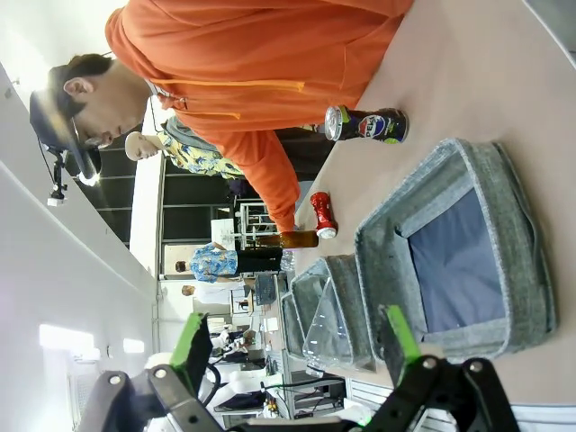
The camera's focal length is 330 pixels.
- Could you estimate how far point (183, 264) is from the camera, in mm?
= 5421
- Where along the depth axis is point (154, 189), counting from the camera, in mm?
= 5441
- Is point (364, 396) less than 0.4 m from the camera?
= No.
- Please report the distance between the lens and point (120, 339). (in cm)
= 364.7
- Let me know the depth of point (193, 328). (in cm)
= 12.1
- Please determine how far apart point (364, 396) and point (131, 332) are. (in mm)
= 4092
